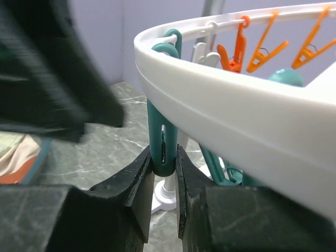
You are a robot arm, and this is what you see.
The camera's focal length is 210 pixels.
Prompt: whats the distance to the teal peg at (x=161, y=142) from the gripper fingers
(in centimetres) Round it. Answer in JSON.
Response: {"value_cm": 4}

